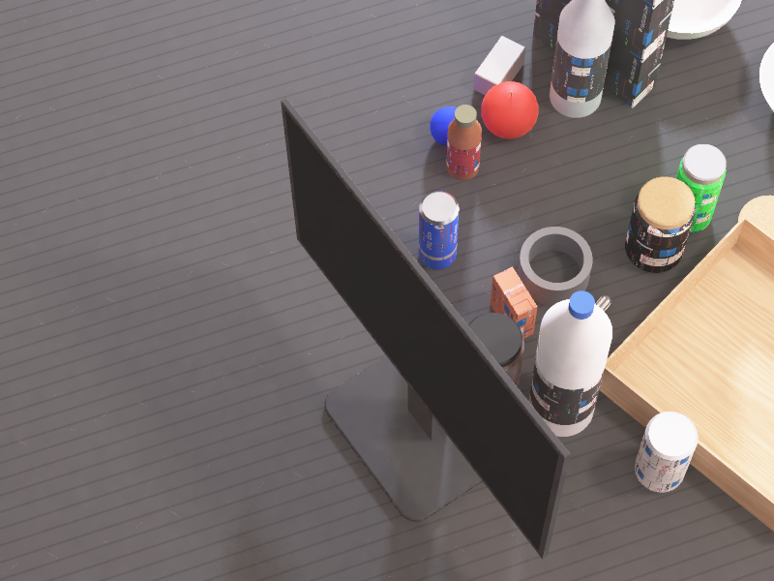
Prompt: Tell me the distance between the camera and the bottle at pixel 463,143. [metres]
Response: ~2.38 m

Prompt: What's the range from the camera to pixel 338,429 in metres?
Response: ~2.30 m

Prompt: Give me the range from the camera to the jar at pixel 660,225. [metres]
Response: ~2.28 m

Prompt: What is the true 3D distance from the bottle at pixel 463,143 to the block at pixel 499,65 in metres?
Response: ~0.19 m

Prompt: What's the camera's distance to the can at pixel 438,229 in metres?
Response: ~2.30 m

